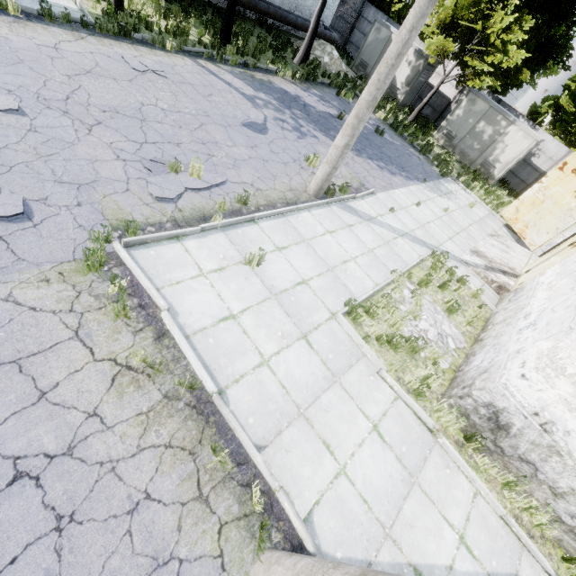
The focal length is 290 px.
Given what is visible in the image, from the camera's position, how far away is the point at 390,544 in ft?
13.3

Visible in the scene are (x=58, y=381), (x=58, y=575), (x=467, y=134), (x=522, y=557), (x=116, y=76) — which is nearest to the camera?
(x=58, y=575)

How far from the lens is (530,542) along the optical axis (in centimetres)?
485

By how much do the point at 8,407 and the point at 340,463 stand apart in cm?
436

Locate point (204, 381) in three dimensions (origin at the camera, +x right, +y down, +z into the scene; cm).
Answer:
(-121, 136, 420)

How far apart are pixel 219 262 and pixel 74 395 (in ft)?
10.3

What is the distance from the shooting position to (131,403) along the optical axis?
3.76 metres

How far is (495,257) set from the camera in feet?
38.7

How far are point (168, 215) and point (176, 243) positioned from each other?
772mm

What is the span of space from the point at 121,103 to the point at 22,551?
353 inches

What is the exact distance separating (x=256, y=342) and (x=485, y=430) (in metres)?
4.65

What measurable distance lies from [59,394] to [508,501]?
7551mm

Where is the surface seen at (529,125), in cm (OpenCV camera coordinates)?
(1683, -1132, 2006)

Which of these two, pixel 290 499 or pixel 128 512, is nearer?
pixel 128 512

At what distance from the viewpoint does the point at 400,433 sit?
520 centimetres

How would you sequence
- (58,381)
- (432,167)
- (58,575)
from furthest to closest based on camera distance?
(432,167), (58,381), (58,575)

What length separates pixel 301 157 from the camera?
33.0 ft

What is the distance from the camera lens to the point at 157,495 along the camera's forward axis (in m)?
3.34

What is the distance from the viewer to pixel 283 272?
6.39 m

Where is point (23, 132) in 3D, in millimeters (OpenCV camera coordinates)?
(-5170, -3039, 5637)

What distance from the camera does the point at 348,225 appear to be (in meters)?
8.77

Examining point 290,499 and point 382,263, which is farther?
point 382,263
